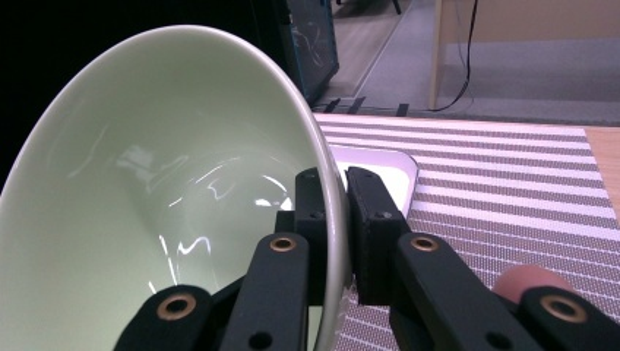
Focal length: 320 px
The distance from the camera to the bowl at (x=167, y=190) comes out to 17.9 cm.
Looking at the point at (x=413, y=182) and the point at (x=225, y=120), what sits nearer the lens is the point at (x=225, y=120).
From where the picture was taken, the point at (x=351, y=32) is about 259.4 cm away.
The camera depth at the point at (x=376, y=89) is 180.2 cm.
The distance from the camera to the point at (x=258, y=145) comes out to 16.5 cm.
